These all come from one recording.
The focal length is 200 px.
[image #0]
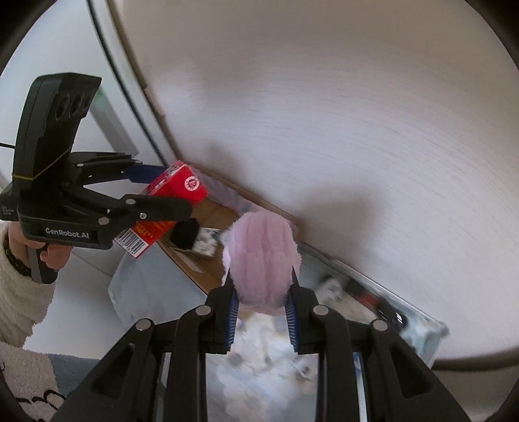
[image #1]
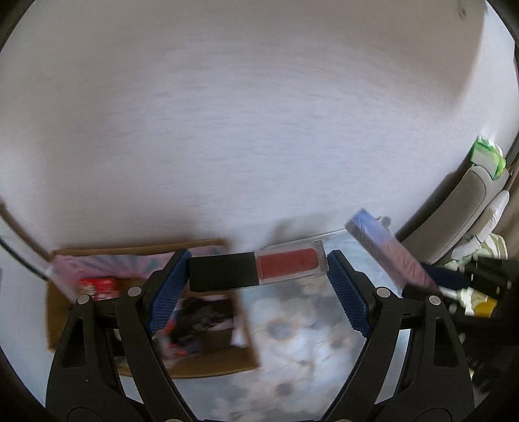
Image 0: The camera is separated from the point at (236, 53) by 140 mm.
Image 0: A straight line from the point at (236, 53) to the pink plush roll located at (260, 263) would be 185 mm long.
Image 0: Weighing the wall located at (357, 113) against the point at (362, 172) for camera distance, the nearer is the wall located at (357, 113).
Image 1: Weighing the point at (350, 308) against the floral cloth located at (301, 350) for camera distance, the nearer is the point at (350, 308).
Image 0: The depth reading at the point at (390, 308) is 253 mm.
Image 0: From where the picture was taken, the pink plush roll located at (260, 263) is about 106 mm away.
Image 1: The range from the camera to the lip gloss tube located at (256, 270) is 102 mm.
